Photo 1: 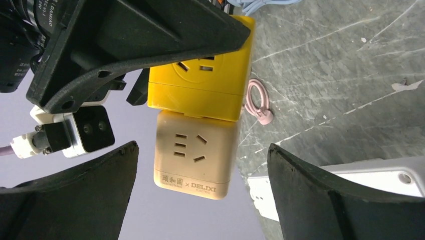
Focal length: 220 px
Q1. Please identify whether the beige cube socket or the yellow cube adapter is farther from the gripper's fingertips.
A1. yellow cube adapter

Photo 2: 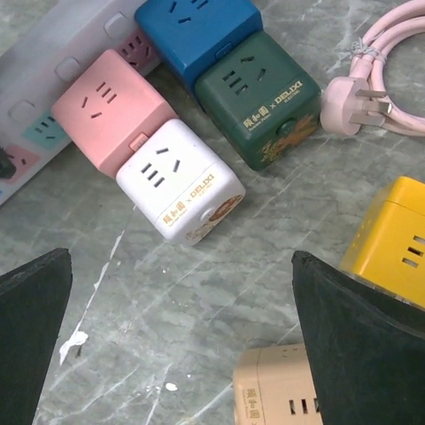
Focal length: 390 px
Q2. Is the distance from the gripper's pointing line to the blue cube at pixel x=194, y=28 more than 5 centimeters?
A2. nope

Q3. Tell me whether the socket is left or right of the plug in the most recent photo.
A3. right

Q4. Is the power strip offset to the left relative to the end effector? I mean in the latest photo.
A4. yep

